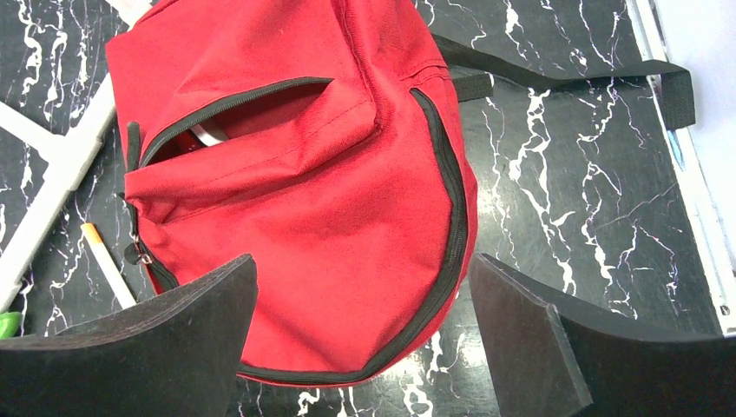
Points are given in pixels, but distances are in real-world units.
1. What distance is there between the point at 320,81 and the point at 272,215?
Somewhere around 11.4 centimetres.
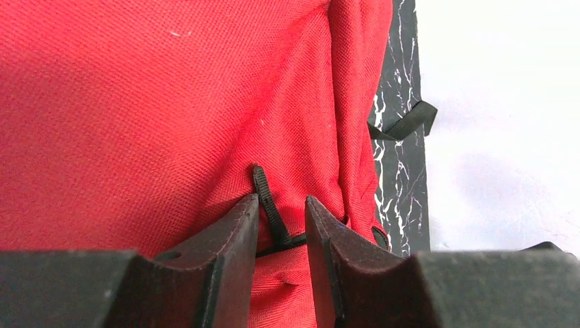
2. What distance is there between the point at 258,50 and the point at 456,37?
Somewhere around 38.4 centimetres.
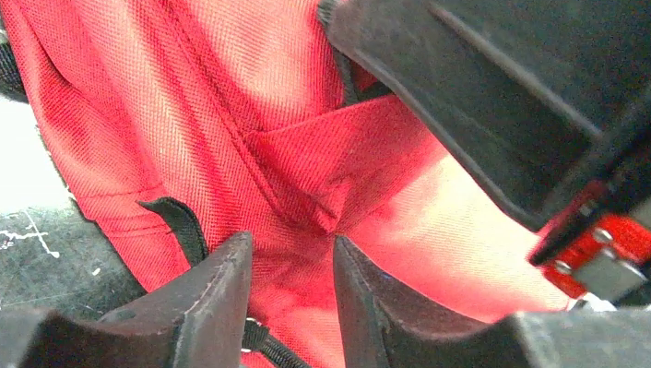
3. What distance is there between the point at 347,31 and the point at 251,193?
Somewhere around 5.9 centimetres.
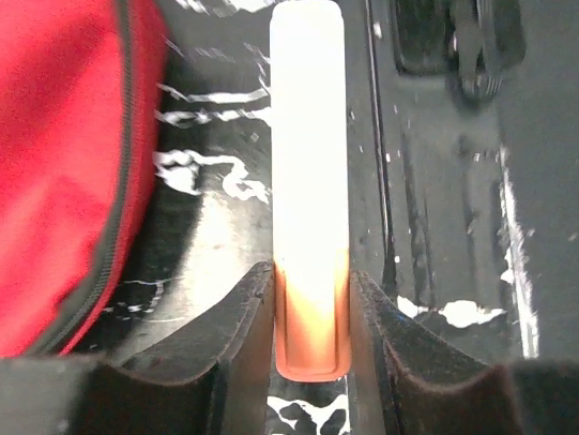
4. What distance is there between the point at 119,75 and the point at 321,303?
Somewhere around 12.8 centimetres.
